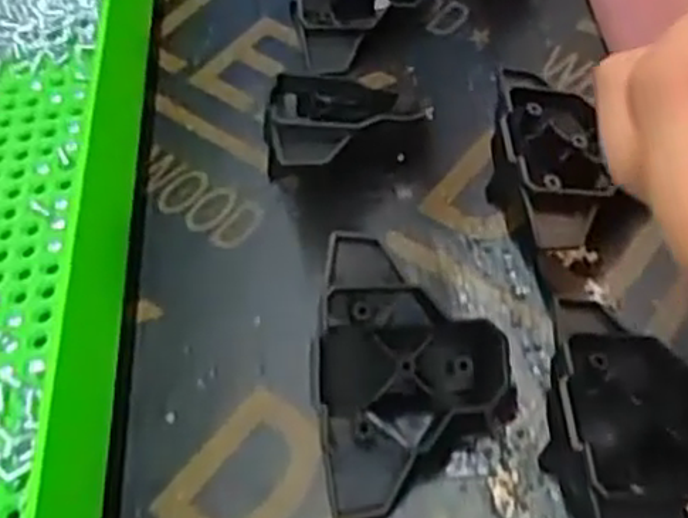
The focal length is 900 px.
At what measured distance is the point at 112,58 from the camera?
29.4 centimetres

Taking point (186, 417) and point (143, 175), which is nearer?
point (186, 417)

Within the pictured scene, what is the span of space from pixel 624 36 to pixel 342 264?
127 mm

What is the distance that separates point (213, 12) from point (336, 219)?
4.18 inches

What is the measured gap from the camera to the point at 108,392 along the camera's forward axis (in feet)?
0.762

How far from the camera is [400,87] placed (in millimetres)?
279

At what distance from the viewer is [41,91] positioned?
0.290m

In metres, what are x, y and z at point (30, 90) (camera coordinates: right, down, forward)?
(-0.095, -0.052, 0.289)

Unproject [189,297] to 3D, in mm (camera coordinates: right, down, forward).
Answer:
(-40, 9, 251)

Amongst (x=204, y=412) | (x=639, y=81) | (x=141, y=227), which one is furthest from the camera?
(x=141, y=227)

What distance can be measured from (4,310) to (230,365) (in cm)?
5.9

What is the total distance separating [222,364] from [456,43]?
125 mm

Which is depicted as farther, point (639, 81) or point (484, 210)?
point (484, 210)

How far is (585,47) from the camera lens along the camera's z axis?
27.1cm

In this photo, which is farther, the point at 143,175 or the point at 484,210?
the point at 143,175

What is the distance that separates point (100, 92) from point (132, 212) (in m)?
0.044

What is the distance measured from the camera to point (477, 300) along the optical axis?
0.761 ft

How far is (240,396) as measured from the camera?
0.760ft

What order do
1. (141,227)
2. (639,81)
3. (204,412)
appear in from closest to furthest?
(639,81), (204,412), (141,227)

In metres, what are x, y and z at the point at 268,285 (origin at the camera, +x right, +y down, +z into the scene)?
(-0.019, 0.007, 0.246)

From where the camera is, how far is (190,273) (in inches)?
10.07

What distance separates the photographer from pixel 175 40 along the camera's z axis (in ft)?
1.022
